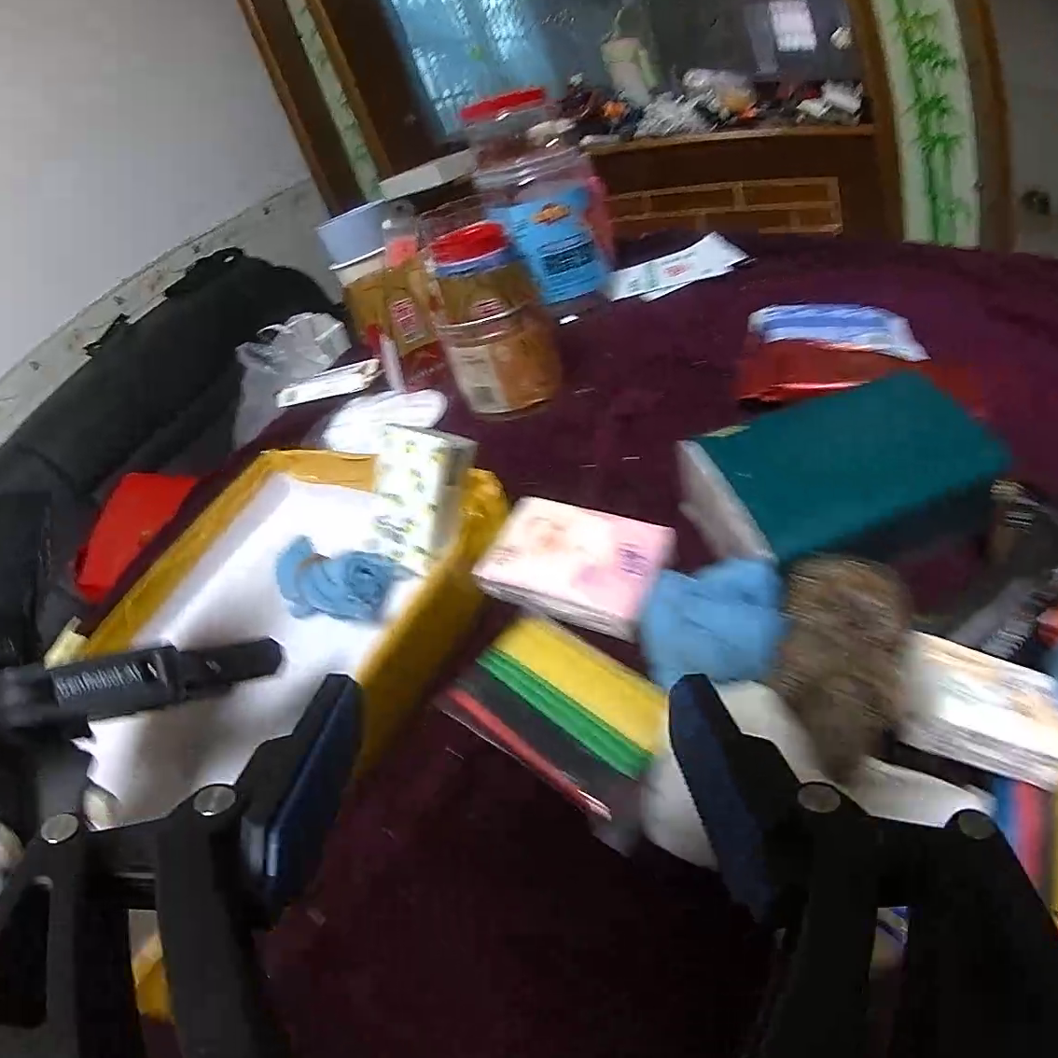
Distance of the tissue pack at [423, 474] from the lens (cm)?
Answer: Roughly 29.8 cm.
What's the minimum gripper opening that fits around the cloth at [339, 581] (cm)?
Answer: Roughly 3.7 cm.
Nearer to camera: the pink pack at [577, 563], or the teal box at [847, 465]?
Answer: The teal box.
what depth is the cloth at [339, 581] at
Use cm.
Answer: Roughly 29.8 cm.
